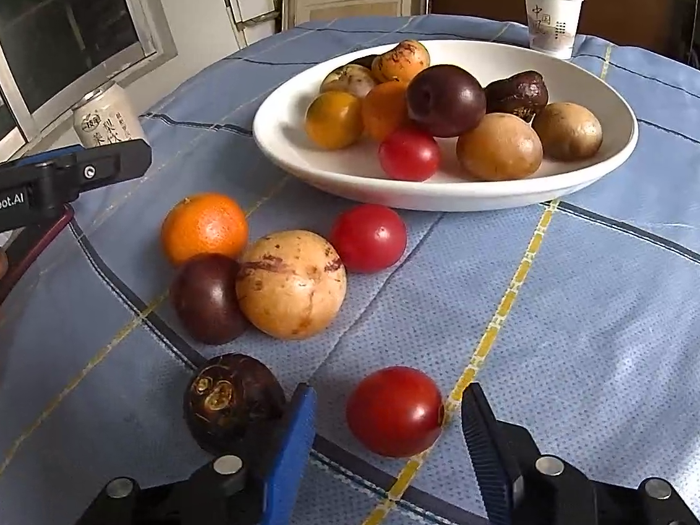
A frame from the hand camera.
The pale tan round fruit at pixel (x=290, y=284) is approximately 4.3 cm in width.
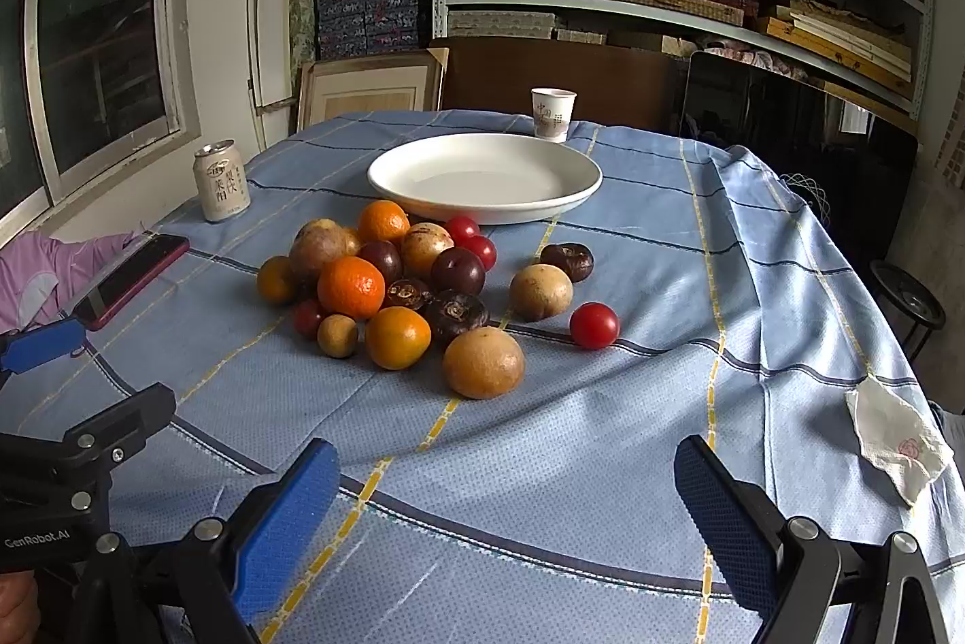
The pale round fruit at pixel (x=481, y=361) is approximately 4.5 cm in width.
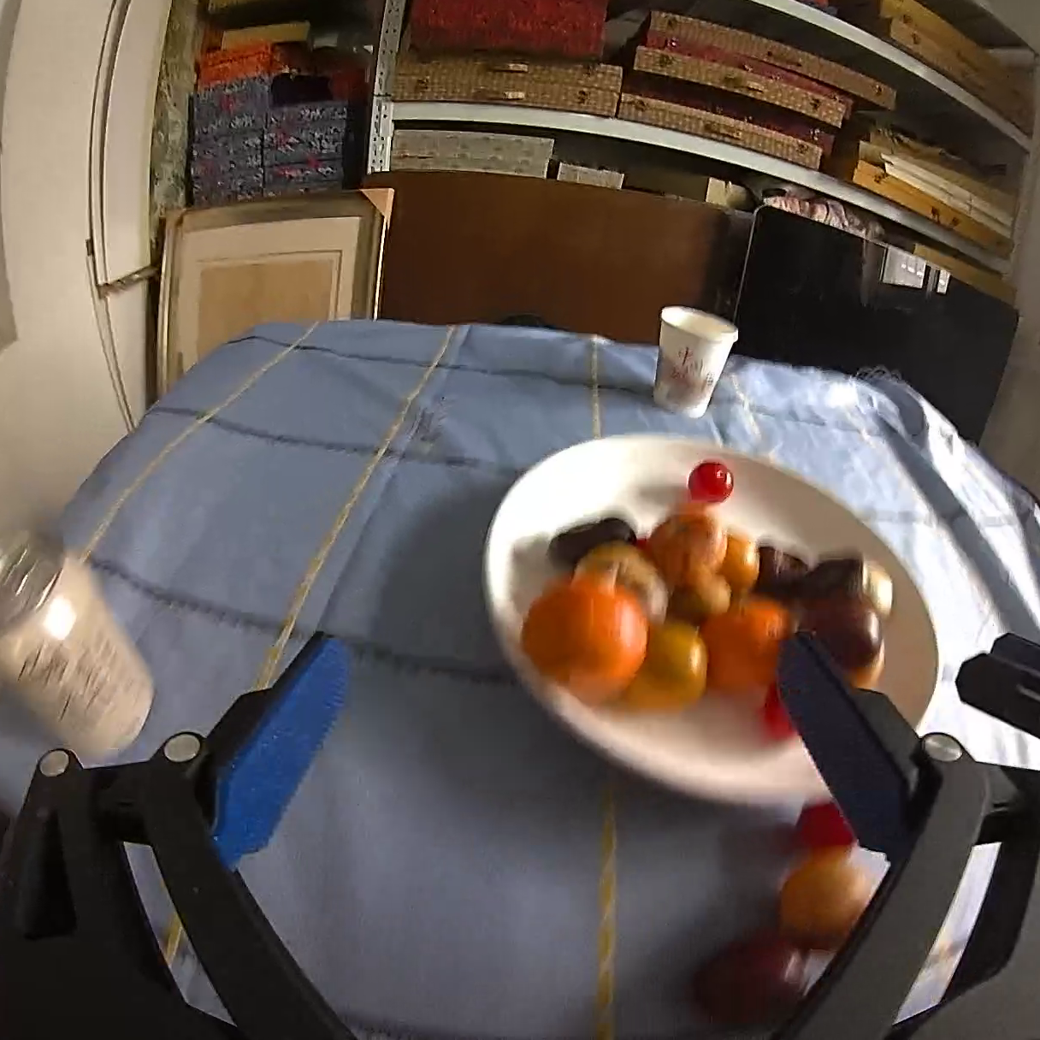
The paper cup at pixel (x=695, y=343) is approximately 5.9 cm in width.
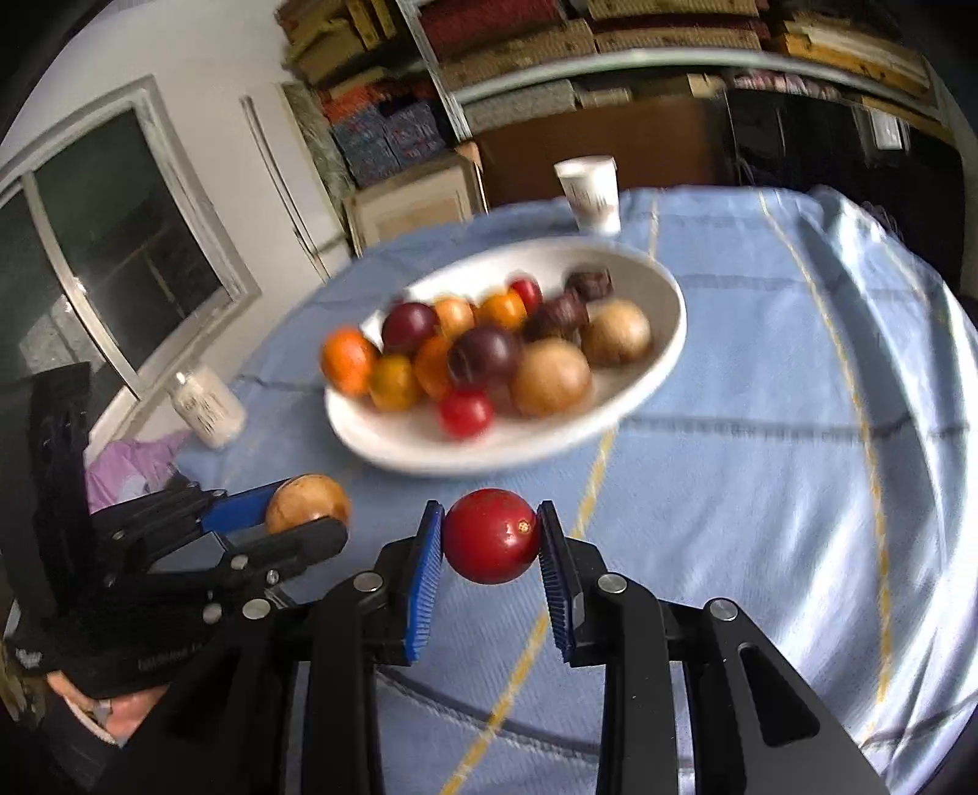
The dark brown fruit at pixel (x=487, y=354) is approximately 3.7 cm in width.
